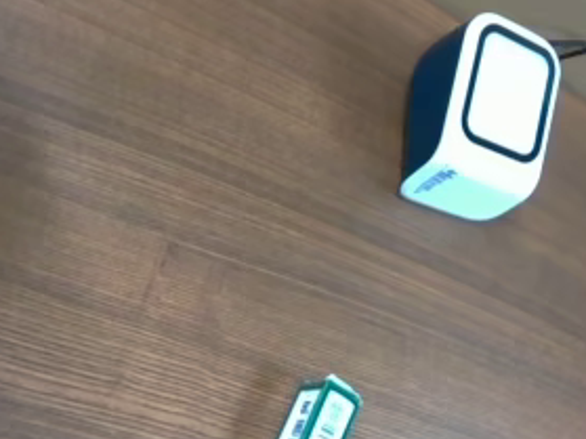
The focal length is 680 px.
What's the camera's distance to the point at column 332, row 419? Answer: 14.6 inches
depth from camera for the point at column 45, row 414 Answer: 13.2 inches
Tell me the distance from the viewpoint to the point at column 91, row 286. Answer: 14.3 inches
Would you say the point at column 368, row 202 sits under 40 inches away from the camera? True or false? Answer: true
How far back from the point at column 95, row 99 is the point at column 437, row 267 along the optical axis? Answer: 3.5 inches
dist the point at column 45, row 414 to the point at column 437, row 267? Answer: 10.6 inches
